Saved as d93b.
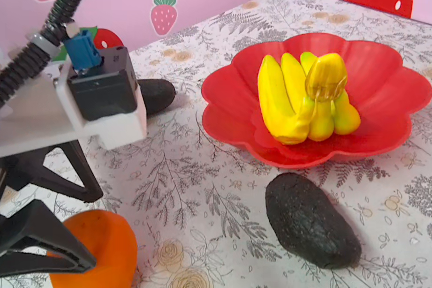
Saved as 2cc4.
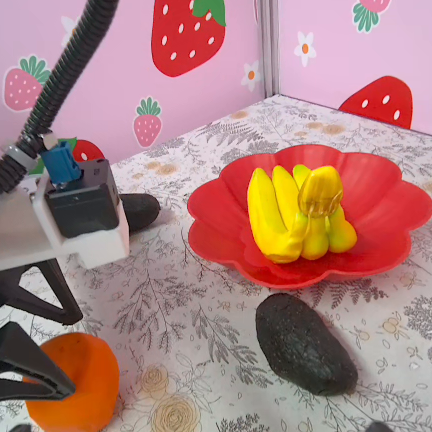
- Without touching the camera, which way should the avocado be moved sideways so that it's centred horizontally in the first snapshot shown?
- Left
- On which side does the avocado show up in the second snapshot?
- Right
